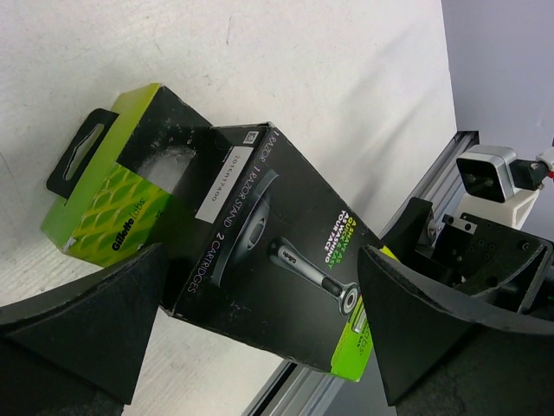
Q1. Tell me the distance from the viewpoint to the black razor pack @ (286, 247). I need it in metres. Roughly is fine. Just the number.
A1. 0.17

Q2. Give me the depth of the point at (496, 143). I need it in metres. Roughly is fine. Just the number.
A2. 0.63

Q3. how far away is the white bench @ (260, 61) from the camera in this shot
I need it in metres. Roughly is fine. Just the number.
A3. 0.28

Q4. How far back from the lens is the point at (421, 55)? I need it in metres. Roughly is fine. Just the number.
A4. 0.47

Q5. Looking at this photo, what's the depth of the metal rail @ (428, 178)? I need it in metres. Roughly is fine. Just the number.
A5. 0.55

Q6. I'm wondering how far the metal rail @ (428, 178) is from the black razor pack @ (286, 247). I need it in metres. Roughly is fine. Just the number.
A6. 0.45

